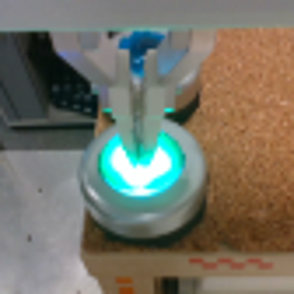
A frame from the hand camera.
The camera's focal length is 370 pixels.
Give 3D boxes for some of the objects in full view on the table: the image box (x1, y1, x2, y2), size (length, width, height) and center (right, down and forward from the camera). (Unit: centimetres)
- round silver push light: [80, 119, 206, 238]; [6.5, 5.7, 4.0]; [-0.1, 2.1, 20.1] cm

